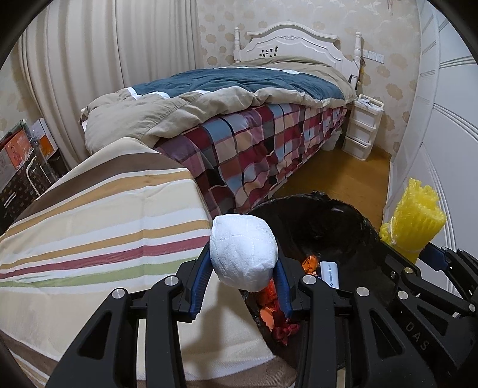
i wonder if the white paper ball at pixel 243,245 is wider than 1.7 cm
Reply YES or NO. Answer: YES
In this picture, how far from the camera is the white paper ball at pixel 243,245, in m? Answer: approximately 0.096 m
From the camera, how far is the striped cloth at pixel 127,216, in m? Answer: approximately 0.183 m
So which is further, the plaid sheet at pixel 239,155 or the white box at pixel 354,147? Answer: the white box
